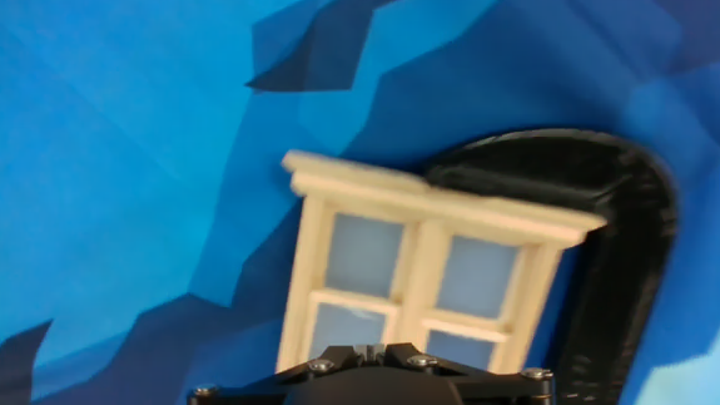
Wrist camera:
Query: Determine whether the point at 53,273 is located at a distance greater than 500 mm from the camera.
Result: no
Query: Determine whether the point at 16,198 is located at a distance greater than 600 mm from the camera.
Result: no
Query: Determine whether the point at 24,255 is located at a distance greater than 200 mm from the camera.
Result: yes
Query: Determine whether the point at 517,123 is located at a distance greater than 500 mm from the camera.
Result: no
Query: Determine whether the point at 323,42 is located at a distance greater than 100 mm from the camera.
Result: yes
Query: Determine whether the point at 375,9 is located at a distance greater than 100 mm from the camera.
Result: yes
